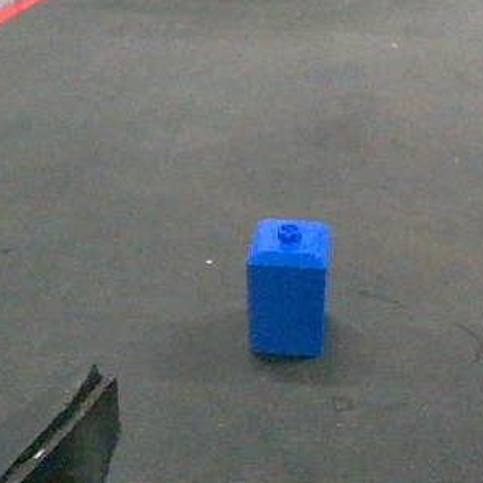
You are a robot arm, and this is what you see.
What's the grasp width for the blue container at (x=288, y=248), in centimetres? 4.3 centimetres
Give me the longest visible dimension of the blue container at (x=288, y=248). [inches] 3.1 inches
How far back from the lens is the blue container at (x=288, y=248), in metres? 0.371 metres
